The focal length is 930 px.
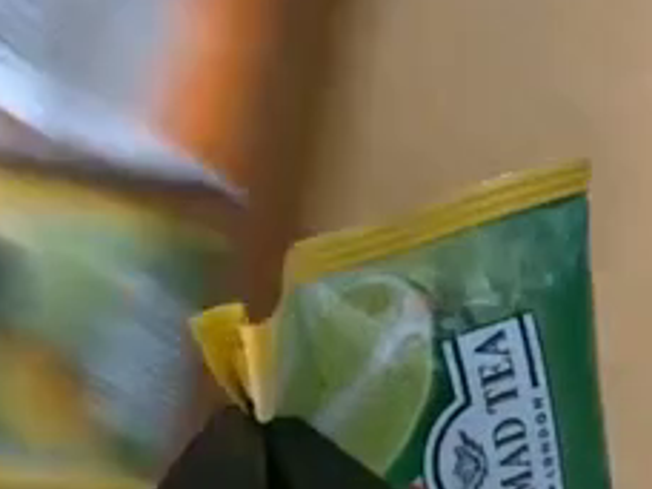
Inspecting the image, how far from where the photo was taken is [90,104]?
19.1 centimetres

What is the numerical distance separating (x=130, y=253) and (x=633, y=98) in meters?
0.116

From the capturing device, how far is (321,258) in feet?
0.378

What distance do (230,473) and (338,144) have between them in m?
0.155

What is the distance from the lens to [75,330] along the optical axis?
19.0 cm

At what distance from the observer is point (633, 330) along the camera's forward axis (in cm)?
21.5

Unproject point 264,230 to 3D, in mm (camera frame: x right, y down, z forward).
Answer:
(-14, -3, 203)

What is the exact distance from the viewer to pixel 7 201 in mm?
188

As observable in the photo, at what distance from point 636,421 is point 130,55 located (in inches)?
5.34

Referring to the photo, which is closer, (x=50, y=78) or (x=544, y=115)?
(x=50, y=78)

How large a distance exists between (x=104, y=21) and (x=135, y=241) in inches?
1.83

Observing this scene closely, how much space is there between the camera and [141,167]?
194mm

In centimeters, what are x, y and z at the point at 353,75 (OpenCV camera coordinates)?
(0.6, -4.1, 23.3)

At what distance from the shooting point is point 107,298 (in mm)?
192

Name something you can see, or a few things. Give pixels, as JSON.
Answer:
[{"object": "flat yellow-green square packet", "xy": [453, 413]}]

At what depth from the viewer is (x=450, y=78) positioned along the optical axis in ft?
0.747
